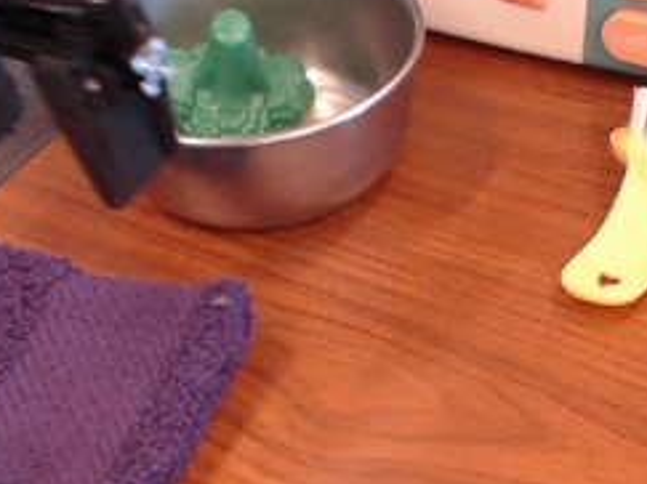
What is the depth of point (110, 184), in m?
0.409
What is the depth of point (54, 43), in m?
0.382
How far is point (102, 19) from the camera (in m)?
0.374
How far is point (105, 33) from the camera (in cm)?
37.9
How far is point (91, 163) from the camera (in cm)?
40.5
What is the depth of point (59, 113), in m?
0.393
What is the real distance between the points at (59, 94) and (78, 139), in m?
0.015
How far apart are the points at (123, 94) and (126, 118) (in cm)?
1.6
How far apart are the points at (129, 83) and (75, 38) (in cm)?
1.6
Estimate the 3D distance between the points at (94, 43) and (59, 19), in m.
0.022
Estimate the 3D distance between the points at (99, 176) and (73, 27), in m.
0.043
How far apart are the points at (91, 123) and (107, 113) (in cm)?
0.5
